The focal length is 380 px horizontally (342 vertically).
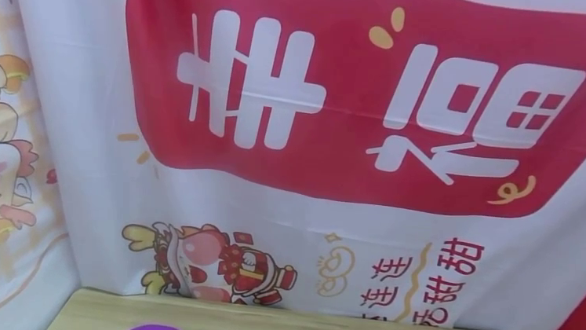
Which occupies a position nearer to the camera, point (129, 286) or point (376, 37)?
point (376, 37)

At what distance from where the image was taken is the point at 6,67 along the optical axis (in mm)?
482

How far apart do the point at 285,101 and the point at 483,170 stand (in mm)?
308

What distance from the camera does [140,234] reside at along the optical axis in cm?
68.3

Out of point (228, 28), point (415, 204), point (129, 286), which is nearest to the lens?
point (228, 28)

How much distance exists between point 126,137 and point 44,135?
12.7 cm

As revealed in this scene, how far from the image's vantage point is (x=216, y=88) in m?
0.528

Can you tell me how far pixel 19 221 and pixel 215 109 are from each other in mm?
371

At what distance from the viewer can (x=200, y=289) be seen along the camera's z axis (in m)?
0.720

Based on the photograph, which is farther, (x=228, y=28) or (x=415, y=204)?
(x=415, y=204)

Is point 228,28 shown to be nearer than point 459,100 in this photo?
Yes

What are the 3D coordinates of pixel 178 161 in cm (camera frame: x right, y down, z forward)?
(-18.3, -0.7, 58.9)

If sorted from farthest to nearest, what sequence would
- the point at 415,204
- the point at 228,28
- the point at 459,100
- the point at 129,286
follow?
the point at 129,286
the point at 415,204
the point at 459,100
the point at 228,28

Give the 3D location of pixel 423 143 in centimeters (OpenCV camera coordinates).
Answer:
(17.8, -3.1, 56.3)

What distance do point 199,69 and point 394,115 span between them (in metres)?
0.276

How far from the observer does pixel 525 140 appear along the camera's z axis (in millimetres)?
569

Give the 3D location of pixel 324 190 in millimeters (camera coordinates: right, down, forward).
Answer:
(47, 45, 598)

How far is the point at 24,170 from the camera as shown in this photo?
55.0 cm

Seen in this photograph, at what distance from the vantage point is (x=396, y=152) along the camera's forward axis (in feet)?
1.862

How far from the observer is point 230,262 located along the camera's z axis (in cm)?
69.7

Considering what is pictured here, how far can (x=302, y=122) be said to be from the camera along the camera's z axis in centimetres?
54.7

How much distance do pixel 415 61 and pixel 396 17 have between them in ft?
0.212

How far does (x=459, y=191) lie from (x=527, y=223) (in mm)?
121
